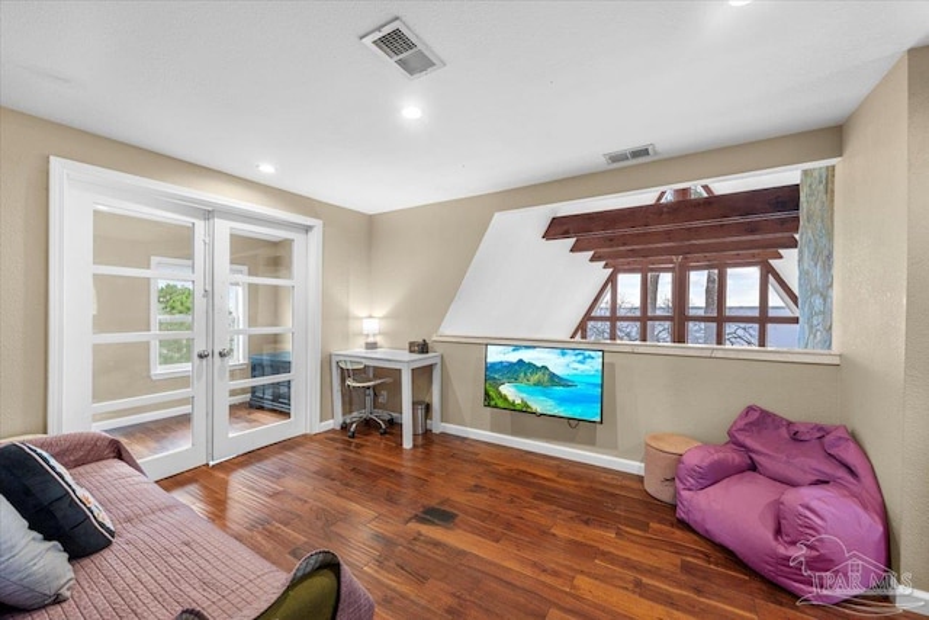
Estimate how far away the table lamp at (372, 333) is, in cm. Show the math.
Endpoints: (370, 316), (370, 349)
Physical size: about 40.7 cm
Size in the image = 349 - 316 = 33 px
Focal length: about 380 px
Distance = focal length * physical size / size in the image = 380 * 40.7 / 33 = 468.7 cm
